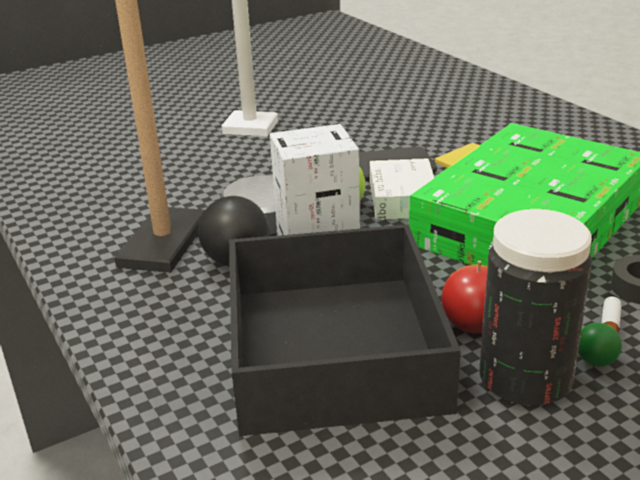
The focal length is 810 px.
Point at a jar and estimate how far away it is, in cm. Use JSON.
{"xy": [534, 306], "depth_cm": 56.4}
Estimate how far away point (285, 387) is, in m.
0.581
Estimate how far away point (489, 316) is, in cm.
59.9
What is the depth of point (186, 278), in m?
0.789
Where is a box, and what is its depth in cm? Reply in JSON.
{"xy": [396, 185], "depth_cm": 88.0}
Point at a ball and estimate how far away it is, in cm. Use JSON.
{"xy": [599, 344], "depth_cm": 63.2}
